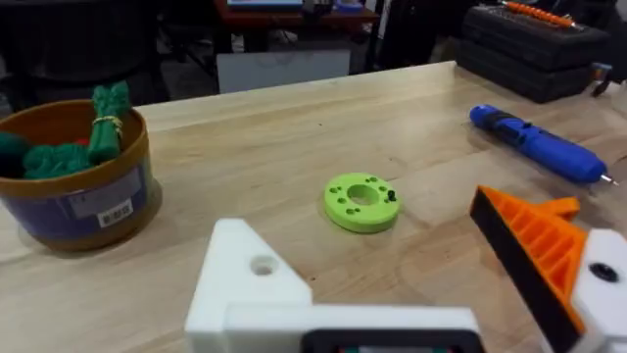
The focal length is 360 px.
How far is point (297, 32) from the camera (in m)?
1.69
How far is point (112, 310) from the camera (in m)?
0.30
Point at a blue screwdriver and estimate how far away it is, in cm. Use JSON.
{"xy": [539, 146], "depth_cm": 51.9}
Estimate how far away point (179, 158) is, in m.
0.48
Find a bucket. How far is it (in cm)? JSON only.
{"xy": [79, 191], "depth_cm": 29.8}
